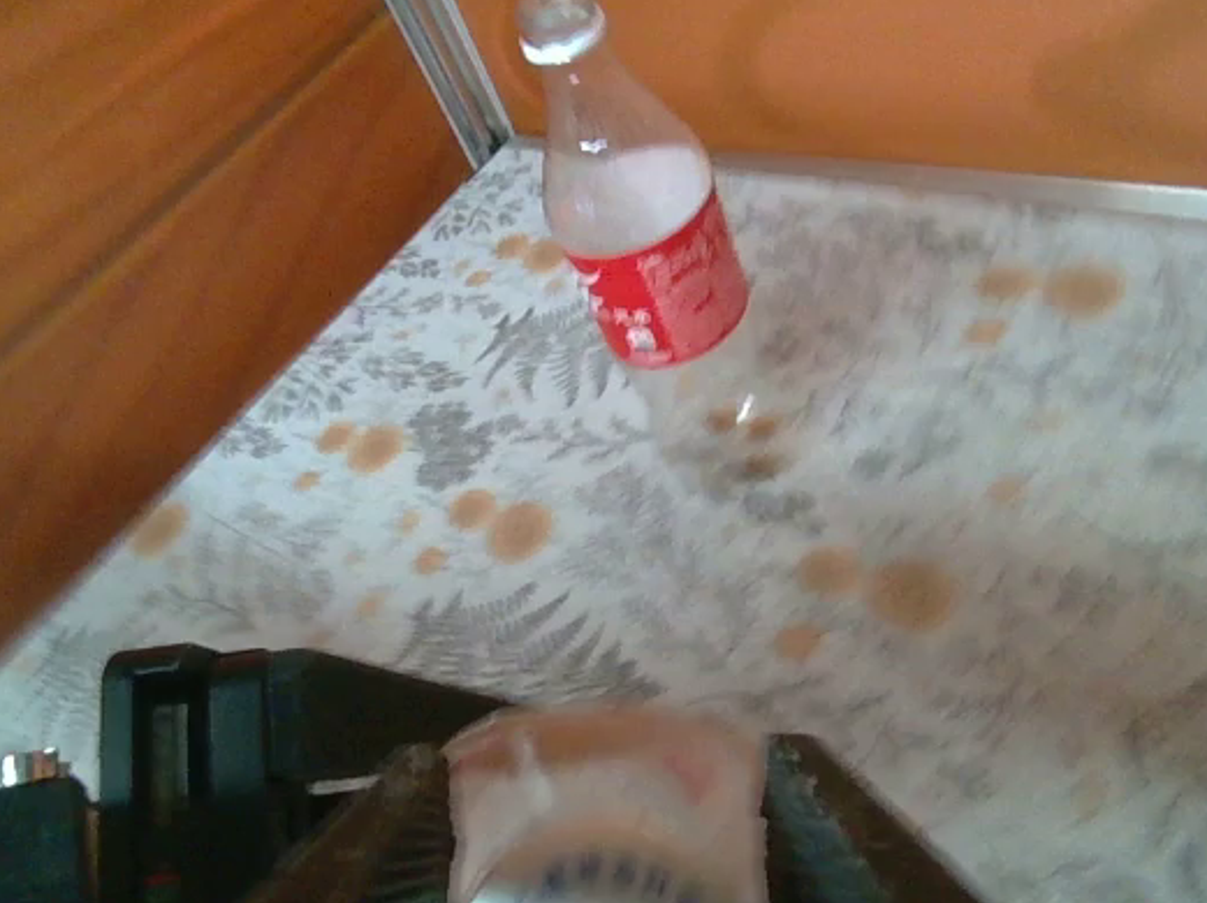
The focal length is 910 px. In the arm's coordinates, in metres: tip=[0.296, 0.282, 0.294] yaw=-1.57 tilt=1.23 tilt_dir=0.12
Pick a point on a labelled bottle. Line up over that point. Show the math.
Labelled bottle: pixel (631, 204)
Spot straight below the gripper: below the picture
Error right in the picture ≈ -0.017 m
Error up in the picture ≈ 0.271 m
Picture right, in the arm's axes = (cos(yaw), sin(yaw)) = (cos(-1.57), sin(-1.57)) = (0.001, -1.000)
Picture up, in the arm's axes = (-sin(yaw), cos(yaw)) = (1.000, 0.001)
Move = error right * picture right + error up * picture up = -0.017 * (0.001, -1.000) + 0.271 * (1.000, 0.001) = (0.271, 0.017) m
Goal = tip + move = (0.296, 0.282) + (0.271, 0.017) = (0.567, 0.299) m
Length of the move = sqrt(0.271^2 + 0.017^2) = 0.272 m
Lined up to begin with (within 0.02 m)? 0.272 >= 0.02, so no
